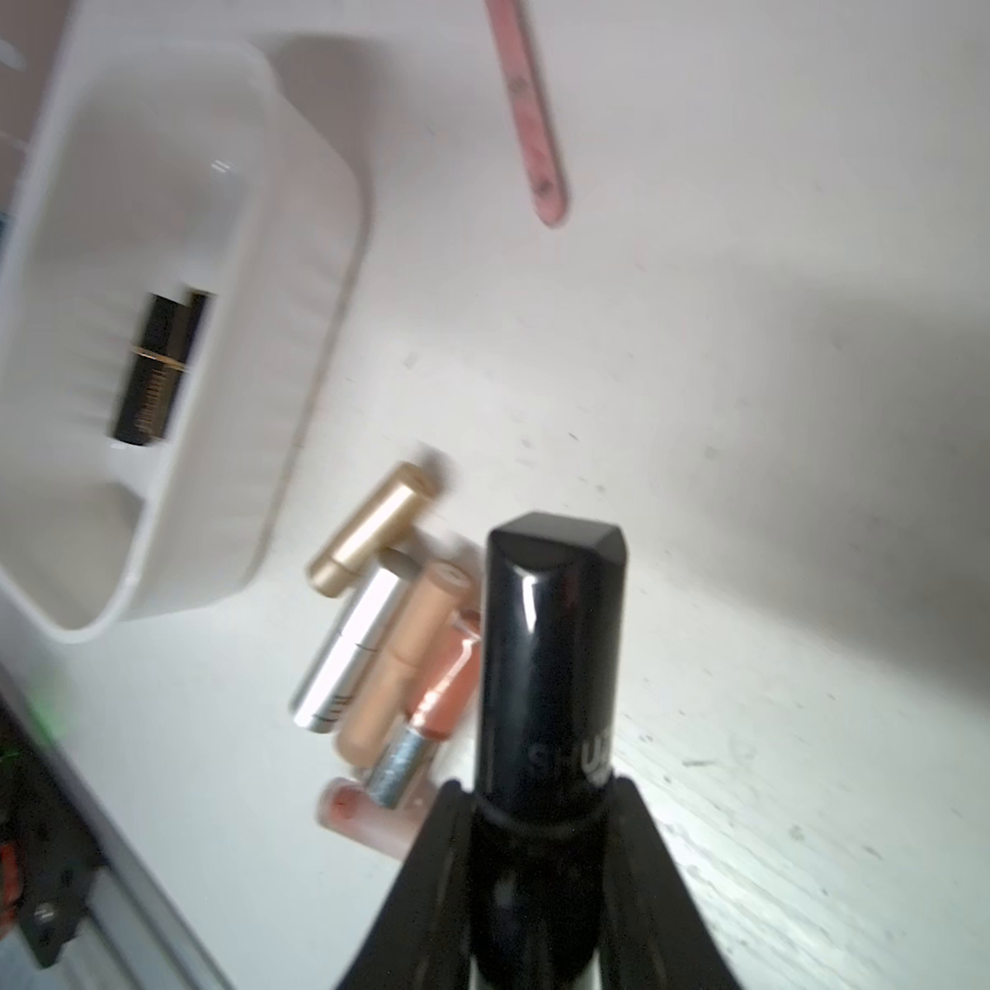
longest side of the white storage box (inches) = 9.2
sensor-to-white storage box distance (inches) = 12.5
